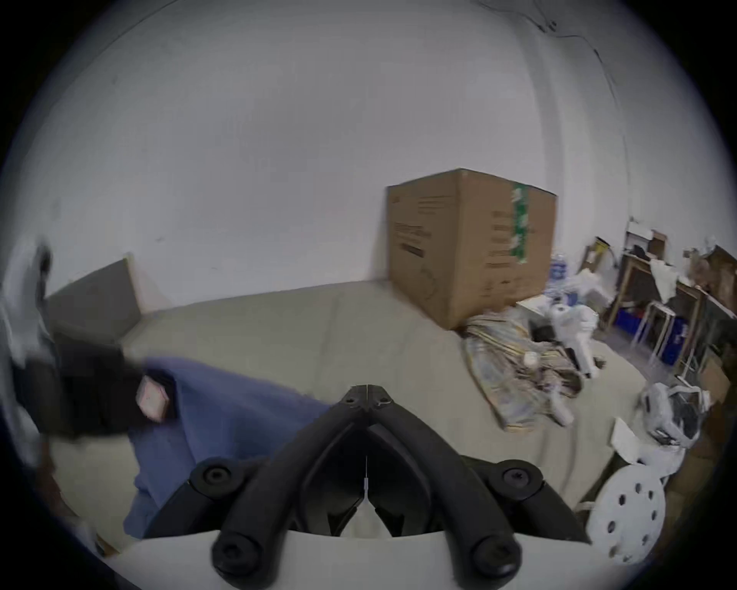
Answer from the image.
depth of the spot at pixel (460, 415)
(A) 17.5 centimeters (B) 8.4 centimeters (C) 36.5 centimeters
C
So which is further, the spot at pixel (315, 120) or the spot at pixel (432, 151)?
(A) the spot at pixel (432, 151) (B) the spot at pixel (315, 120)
A
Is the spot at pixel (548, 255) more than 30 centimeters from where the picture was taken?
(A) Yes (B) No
A
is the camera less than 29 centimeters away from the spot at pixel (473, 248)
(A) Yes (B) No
B
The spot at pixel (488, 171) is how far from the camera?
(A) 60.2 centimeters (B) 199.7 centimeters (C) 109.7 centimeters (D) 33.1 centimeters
C
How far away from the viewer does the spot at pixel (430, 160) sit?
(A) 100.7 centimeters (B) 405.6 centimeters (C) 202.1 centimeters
A
